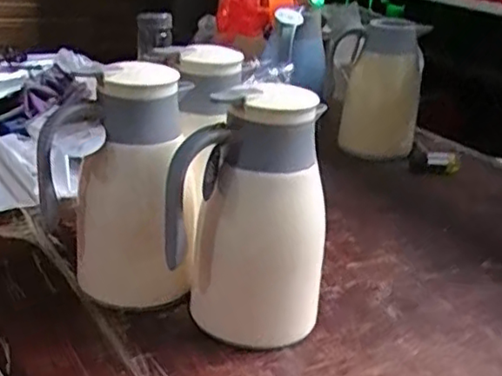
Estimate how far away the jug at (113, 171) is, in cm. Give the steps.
Opposite edges: (115, 64), (128, 310)
Actual size ~ 26.3 cm
Apparent size = sqrt((128 - 115)**2 + (310 - 64)**2) = 246 px
Focal length ~ 640 px
Distance = focal length * actual size / apparent size = 640 * 26.3 / 246 = 68.4 cm
